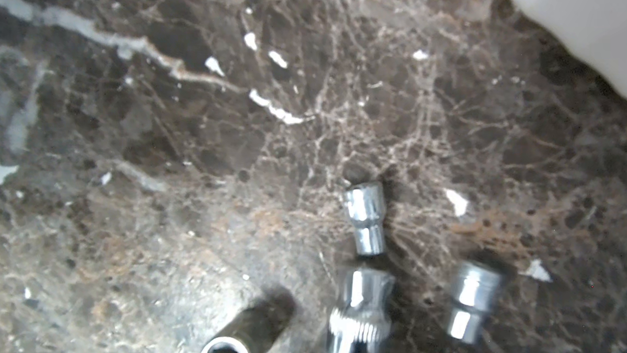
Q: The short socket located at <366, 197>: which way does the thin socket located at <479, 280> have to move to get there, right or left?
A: left
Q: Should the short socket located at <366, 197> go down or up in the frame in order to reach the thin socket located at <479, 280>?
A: down
